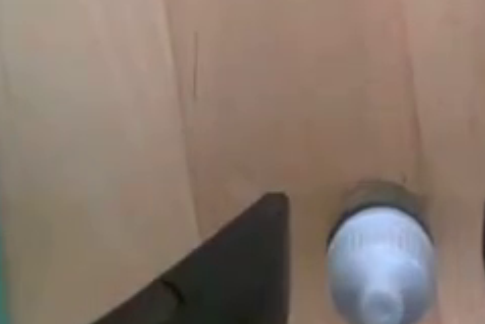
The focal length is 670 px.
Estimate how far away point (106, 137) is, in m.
0.141
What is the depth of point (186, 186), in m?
0.140
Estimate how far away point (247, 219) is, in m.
0.095
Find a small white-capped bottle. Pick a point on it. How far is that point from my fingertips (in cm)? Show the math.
Where the fingertips would meet: pixel (378, 240), depth ≈ 10.9 cm
Small white-capped bottle: pixel (382, 245), depth ≈ 9.5 cm
Forward = object depth − fingertip depth = 9.5 − 10.9 = -1.4 cm
Right of the fingertips ≈ -0.1 cm
Down from the fingertips ≈ -0.2 cm
Distance = √(forward² + right² + down²) = √((-1.4)² + (-0.1)² + (-0.2)²) = 1.4 cm
